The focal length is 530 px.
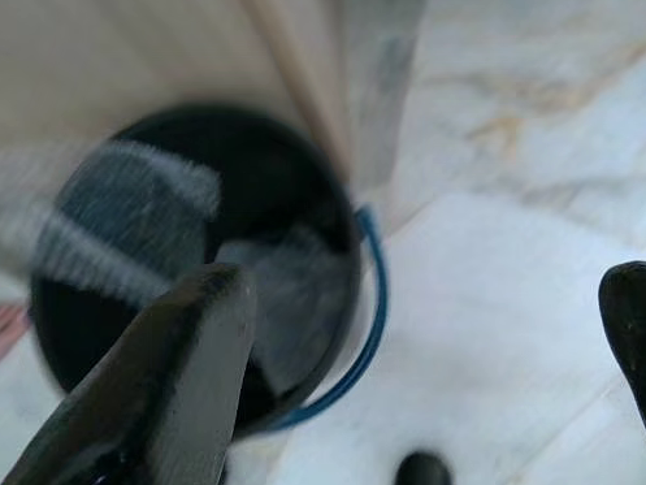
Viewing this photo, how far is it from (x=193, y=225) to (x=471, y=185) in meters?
0.36

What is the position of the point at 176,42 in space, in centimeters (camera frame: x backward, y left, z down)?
(-44.3, 12.0, -16.3)

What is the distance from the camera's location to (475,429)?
63.0 centimetres

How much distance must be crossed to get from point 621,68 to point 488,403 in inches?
19.05

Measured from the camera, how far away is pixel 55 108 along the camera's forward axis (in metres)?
0.53

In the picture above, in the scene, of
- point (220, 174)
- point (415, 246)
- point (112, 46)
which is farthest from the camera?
point (415, 246)

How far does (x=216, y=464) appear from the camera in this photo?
82mm

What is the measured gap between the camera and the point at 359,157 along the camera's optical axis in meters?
0.74

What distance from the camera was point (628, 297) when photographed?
0.283 ft

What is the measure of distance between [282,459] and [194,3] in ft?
1.73

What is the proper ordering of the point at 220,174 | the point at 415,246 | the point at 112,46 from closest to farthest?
the point at 112,46, the point at 220,174, the point at 415,246

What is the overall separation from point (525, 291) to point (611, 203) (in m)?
0.16

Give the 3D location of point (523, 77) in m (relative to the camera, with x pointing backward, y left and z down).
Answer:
(-0.730, -0.278, -0.230)

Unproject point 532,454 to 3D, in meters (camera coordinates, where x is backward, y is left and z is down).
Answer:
(-0.612, -0.249, 0.253)

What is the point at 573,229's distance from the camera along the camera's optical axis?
65.9 centimetres

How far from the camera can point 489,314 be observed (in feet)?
2.15

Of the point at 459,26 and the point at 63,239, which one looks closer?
the point at 63,239

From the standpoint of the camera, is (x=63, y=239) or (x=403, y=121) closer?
(x=63, y=239)

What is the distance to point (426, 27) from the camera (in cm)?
79.5

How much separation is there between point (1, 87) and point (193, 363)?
1.710 feet

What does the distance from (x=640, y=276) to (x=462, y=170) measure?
639 millimetres

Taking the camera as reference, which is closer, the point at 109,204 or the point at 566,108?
the point at 109,204

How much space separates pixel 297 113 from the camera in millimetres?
562
